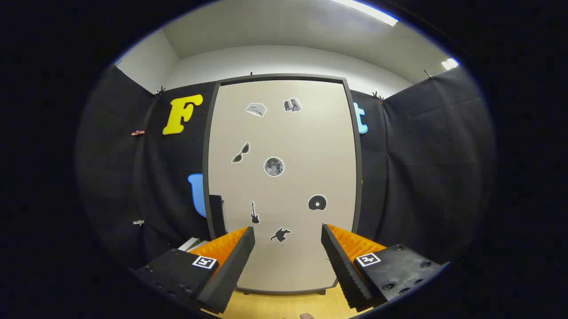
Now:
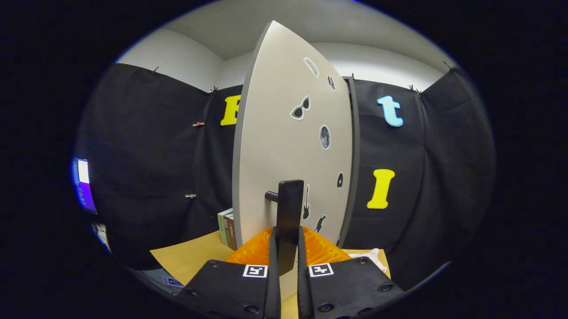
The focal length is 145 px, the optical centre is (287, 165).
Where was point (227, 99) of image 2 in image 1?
[173, 101]
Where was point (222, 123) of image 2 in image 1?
[164, 132]
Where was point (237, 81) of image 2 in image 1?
[188, 82]
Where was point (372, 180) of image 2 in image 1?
hidden
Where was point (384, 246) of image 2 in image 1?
hidden
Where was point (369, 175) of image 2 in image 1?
hidden
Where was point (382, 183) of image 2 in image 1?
hidden
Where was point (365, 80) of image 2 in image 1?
hidden
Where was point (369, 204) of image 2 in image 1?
hidden
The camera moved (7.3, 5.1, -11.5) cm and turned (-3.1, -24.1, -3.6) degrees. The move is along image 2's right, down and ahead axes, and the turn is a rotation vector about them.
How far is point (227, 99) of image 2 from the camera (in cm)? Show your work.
Same point in image 1: (173, 101)
Lens distortion: too large to triangulate
Estimated depth ≈ 98.0 cm
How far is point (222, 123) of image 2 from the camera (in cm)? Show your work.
Same point in image 1: (164, 132)
Lens distortion: too large to triangulate
Estimated depth ≈ 98.6 cm
